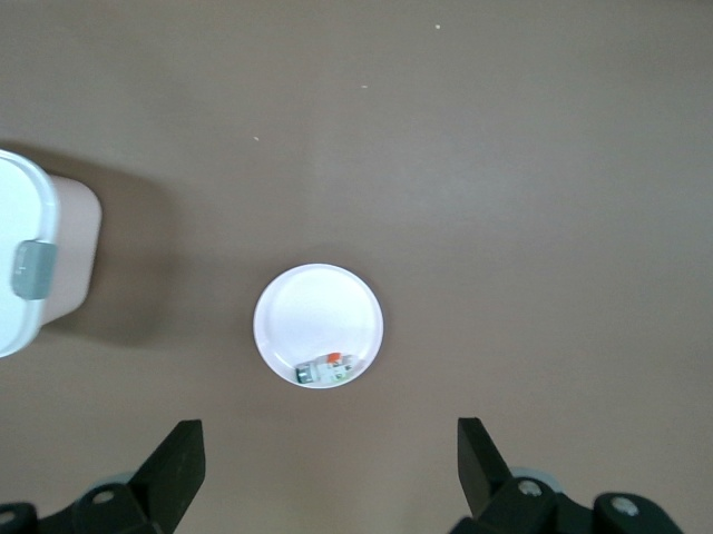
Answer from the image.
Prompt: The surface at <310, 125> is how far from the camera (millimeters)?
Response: Roughly 604mm

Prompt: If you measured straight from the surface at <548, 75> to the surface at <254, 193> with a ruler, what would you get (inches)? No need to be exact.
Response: Roughly 17in

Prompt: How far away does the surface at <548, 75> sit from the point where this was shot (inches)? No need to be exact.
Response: Roughly 23in

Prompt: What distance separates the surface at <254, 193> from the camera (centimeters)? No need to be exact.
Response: Roughly 62cm

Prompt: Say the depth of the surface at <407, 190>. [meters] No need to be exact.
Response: Roughly 0.61m

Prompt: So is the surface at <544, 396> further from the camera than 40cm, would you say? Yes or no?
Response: Yes

